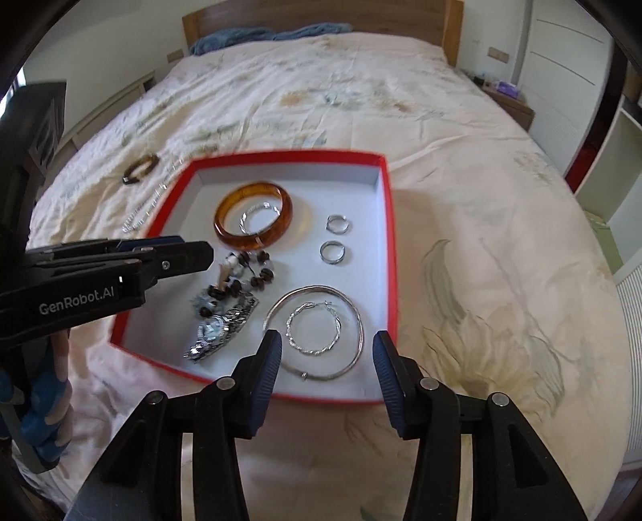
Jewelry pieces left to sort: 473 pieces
Which object has the greater depth, the point at (198, 233) or the point at (482, 378)? The point at (198, 233).
From the camera, how far is the wristwatch at (221, 325)? Don't use digits. Seven inches.
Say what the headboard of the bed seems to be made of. The headboard seems to be made of wood.
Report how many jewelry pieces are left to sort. 473 pieces
I need to know which is nearer the camera, the point at (406, 277) or the point at (439, 346). The point at (439, 346).
I'd like the distance from the camera to the point at (423, 356). Don't use digits. Six inches.
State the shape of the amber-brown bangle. A round ring.
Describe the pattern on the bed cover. The bed cover has a soft floral pattern with flowers and leaves on a cream background.
